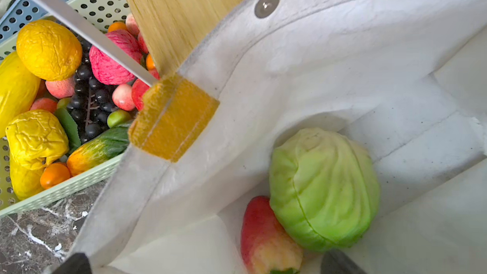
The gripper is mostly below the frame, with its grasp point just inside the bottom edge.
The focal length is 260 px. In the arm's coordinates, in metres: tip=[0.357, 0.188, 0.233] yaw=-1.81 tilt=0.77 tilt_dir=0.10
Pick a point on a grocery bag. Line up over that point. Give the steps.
Grocery bag: at (318, 58)
Where the gripper would land: (259, 214)
Offset right in the picture: about 0.055 m
Offset up in the picture: about 0.100 m
Picture right, in the arm's axes = (cos(yaw), sin(yaw)) = (cos(-1.81), sin(-1.81)) = (-0.237, -0.972)
Picture up, in the arm's axes = (-sin(yaw), cos(yaw)) = (0.972, -0.237)
Move = offset right * picture right + offset up * picture up = 0.055 * (-0.237, -0.972) + 0.100 * (0.972, -0.237) = (0.084, -0.077) m
Target = tip + move = (0.357, 0.188) + (0.084, -0.077) = (0.441, 0.111) m
Distance to move = sqrt(0.084^2 + (-0.077)^2) = 0.114 m
Lined up before the move (within 0.02 m)? 0.114 >= 0.02, so no
